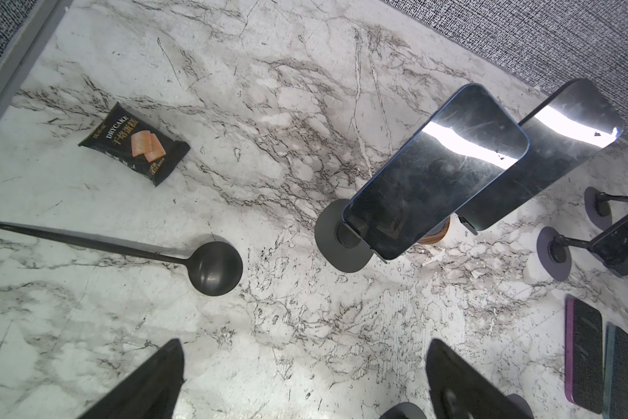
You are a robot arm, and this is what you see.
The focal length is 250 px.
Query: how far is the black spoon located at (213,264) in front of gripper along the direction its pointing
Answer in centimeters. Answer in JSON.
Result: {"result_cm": 12.3}
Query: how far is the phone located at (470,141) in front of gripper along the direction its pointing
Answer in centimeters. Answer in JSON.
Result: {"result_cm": 13.0}
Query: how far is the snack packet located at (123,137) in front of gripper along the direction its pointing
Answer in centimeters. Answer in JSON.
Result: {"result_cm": 17.1}
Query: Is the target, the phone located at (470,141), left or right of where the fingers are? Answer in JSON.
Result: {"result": "right"}
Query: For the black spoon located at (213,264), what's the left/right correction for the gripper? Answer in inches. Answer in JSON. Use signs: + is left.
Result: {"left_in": 3.2}
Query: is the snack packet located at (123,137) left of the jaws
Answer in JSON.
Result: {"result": true}
